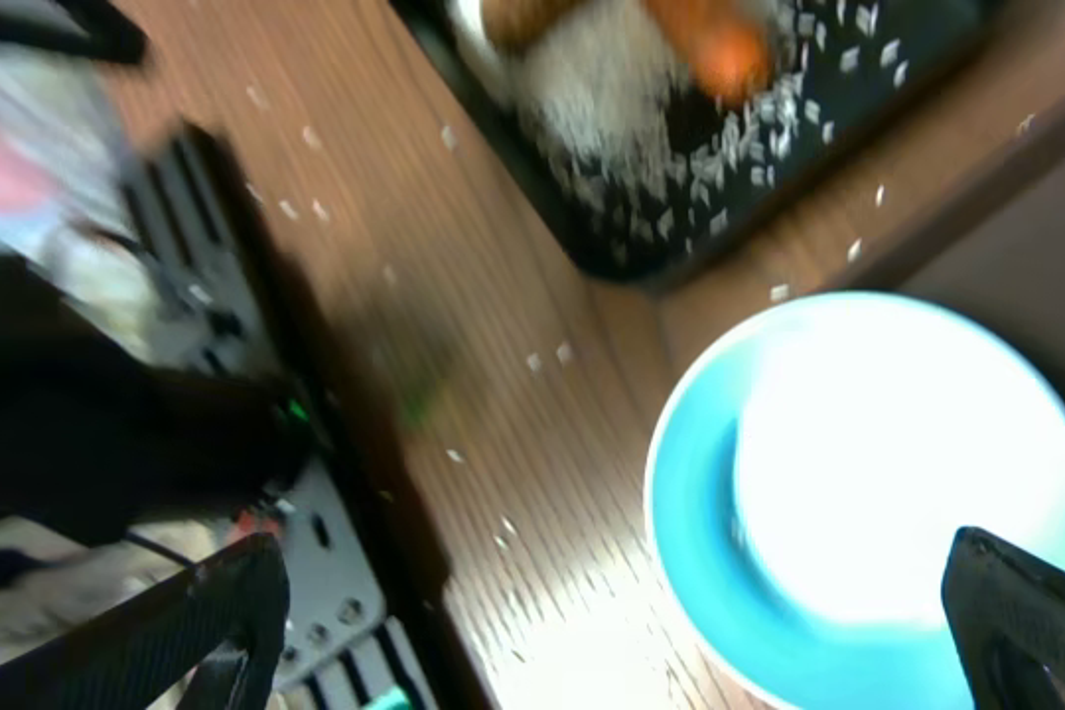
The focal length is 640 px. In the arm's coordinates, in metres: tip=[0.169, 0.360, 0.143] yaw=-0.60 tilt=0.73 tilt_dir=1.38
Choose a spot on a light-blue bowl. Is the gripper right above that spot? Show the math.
Light-blue bowl: pixel (807, 663)
Spot straight below the gripper: (759, 538)
Error right in the image: about 0.016 m
Error up in the image: about -0.036 m
Image right, in the arm's axes = (cos(yaw), sin(yaw)) = (cos(-0.60), sin(-0.60)) = (0.825, -0.565)
Image up, in the arm's axes = (-sin(yaw), cos(yaw)) = (0.565, 0.825)
Move = error right * image right + error up * image up = 0.016 * (0.825, -0.565) + (-0.036) * (0.565, 0.825) = (-0.007, -0.039) m
New position = tip + move = (0.169, 0.360) + (-0.007, -0.039) = (0.162, 0.321) m
Distance to move = sqrt((-0.007)^2 + (-0.039)^2) = 0.040 m
Lined up (within 0.02 m)? 0.040 >= 0.02, so no
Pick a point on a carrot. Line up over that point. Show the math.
Carrot: pixel (714, 38)
Spot straight below the gripper: (759, 538)
Error right in the image: about -0.003 m
Error up in the image: about 0.180 m
Image right, in the arm's axes = (cos(yaw), sin(yaw)) = (cos(-0.60), sin(-0.60)) = (0.825, -0.565)
Image up, in the arm's axes = (-sin(yaw), cos(yaw)) = (0.565, 0.825)
Move = error right * image right + error up * image up = -0.003 * (0.825, -0.565) + 0.180 * (0.565, 0.825) = (0.099, 0.150) m
New position = tip + move = (0.169, 0.360) + (0.099, 0.150) = (0.268, 0.510) m
Distance to move = sqrt(0.099^2 + 0.150^2) = 0.180 m
Lined up already (within 0.02 m)? 0.180 >= 0.02, so no
